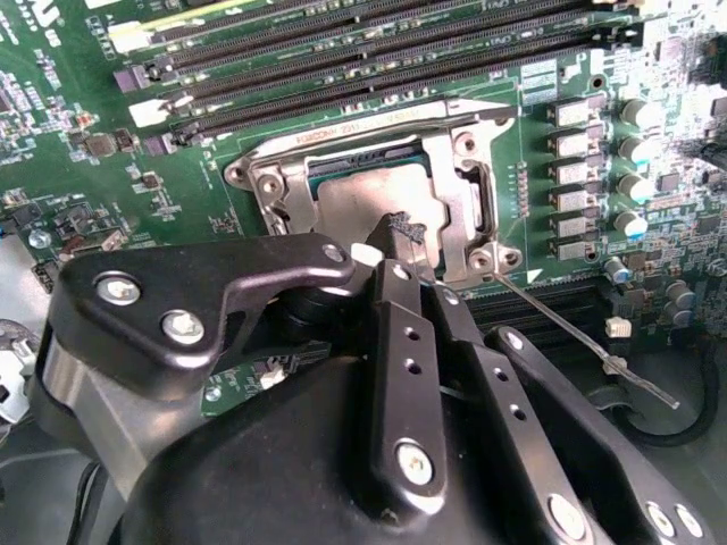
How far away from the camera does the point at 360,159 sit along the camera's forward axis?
15.7 centimetres

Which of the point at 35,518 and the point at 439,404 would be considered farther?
the point at 35,518

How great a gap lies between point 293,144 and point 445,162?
0.05 m

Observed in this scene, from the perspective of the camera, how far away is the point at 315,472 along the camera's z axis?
2.48 inches

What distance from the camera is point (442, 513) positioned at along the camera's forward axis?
0.216 ft

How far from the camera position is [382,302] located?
0.10 metres

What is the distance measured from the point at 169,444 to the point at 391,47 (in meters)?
0.12

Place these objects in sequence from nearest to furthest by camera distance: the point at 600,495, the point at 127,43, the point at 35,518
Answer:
the point at 600,495 < the point at 127,43 < the point at 35,518

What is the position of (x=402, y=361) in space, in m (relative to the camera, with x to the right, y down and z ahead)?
(0.007, 0.017, 0.083)

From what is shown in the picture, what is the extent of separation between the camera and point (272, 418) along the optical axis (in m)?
0.07

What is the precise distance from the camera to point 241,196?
167 mm

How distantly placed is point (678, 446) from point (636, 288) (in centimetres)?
6.1

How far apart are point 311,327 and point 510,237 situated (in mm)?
98

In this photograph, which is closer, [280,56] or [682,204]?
[280,56]

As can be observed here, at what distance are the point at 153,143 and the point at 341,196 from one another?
0.06 metres

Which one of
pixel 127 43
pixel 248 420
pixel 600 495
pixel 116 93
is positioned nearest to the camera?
pixel 248 420

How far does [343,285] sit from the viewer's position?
0.370ft

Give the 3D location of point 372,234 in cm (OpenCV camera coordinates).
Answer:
(0.3, -1.3, 15.9)

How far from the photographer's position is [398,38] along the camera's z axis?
13.6 cm

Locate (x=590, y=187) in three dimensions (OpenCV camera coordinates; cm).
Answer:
(8.2, -3.0, 16.2)

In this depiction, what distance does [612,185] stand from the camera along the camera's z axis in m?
0.16

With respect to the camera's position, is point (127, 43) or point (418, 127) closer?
point (127, 43)

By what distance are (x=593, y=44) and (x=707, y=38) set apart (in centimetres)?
3.7
